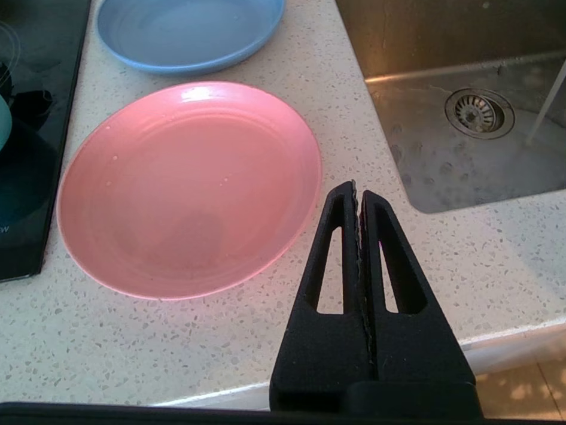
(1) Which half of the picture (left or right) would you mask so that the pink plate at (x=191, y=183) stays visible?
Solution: right
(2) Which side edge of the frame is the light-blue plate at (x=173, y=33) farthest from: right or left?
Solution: right
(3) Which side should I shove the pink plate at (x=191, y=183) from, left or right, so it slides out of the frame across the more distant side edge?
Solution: left
